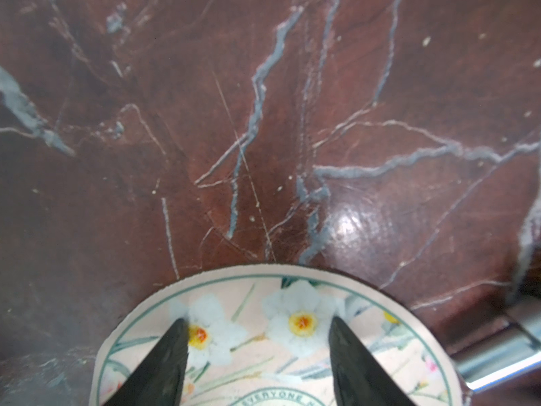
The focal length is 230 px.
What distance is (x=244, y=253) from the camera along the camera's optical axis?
8.9 cm

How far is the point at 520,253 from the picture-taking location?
0.304 ft

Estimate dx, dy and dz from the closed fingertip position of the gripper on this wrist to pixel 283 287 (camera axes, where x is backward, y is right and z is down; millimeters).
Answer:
(3, 11, -18)

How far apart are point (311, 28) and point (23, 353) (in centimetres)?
17.6

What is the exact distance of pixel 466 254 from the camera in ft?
0.302

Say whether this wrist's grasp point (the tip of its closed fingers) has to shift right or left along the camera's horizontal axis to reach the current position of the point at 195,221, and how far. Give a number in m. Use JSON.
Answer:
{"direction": "left", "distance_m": 0.023}

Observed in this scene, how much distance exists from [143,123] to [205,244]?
4.6 cm

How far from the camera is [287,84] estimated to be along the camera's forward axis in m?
0.073

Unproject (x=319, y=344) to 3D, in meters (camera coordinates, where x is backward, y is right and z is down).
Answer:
(-0.100, 0.020, 0.057)

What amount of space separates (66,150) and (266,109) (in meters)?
0.072

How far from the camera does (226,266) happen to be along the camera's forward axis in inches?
3.58

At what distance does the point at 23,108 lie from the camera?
7.2 centimetres

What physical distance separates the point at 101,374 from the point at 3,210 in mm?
80

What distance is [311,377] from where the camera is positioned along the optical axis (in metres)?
0.105

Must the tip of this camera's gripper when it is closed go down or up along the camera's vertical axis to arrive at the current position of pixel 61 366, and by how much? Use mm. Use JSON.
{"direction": "down", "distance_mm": 24}

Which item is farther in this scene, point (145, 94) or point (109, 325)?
point (109, 325)

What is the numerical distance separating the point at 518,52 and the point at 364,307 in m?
0.092

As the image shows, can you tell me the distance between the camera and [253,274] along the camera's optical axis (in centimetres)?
9.1

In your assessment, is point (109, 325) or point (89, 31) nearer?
point (89, 31)

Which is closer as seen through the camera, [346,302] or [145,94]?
[145,94]

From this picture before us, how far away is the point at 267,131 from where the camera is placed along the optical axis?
7.7 cm

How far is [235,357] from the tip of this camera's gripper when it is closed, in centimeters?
1.9

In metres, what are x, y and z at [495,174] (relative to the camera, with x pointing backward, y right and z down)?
(-0.083, 0.077, -0.009)

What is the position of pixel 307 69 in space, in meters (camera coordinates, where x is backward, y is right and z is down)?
(-0.072, 0.011, -0.039)

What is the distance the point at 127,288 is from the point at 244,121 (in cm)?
8.0
